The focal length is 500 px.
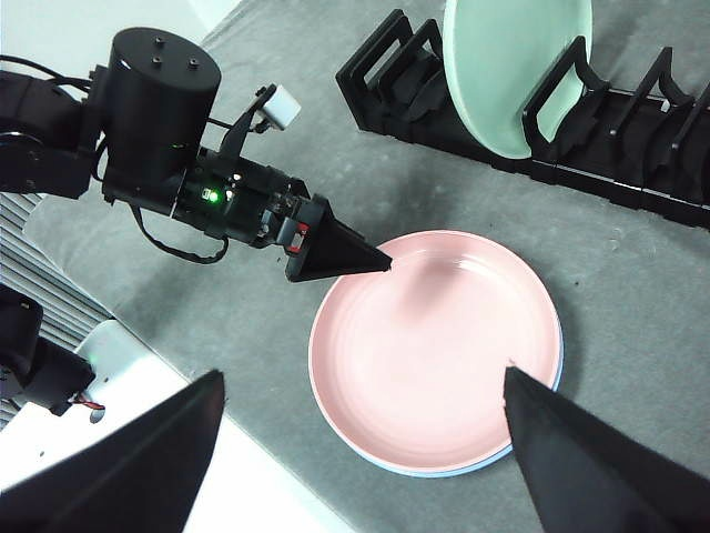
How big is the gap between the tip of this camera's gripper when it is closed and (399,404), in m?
0.295

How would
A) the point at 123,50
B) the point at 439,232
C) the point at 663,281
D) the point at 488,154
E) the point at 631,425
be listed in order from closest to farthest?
the point at 123,50, the point at 631,425, the point at 663,281, the point at 439,232, the point at 488,154

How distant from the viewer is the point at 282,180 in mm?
357

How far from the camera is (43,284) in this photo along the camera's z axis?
4.975 feet

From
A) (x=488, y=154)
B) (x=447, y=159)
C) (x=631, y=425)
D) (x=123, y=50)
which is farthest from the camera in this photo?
(x=447, y=159)

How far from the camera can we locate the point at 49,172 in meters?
0.317

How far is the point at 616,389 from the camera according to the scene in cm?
36.1

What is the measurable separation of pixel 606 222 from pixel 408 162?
0.216 meters

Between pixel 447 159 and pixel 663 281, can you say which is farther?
pixel 447 159

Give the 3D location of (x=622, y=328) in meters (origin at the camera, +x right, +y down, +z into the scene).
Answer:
(0.196, 0.048, 0.381)

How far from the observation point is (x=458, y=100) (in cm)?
39.9

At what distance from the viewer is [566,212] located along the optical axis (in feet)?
1.484

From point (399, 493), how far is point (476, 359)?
118 mm

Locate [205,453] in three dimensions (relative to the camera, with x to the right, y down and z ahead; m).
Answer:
(-0.035, 0.041, 0.110)

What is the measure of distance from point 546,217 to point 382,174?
0.616ft

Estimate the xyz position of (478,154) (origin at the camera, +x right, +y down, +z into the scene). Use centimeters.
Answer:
(11.8, -11.3, 51.3)

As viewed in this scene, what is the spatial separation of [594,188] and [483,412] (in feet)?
0.732

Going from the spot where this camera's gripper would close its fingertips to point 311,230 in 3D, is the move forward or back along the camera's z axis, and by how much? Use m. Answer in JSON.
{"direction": "forward", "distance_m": 0.239}

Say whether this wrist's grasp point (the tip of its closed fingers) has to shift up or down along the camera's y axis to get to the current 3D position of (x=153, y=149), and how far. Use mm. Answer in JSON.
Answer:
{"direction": "up", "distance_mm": 102}

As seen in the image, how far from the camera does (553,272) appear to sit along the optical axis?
42.6cm

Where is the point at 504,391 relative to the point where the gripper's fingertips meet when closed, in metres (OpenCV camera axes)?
(0.034, 0.002, 0.001)

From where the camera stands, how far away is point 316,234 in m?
0.369

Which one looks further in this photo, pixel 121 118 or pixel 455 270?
pixel 455 270

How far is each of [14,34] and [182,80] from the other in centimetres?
130.2

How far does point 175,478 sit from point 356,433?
12.19 inches

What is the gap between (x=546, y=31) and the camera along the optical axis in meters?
0.472

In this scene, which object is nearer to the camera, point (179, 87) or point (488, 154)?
point (179, 87)
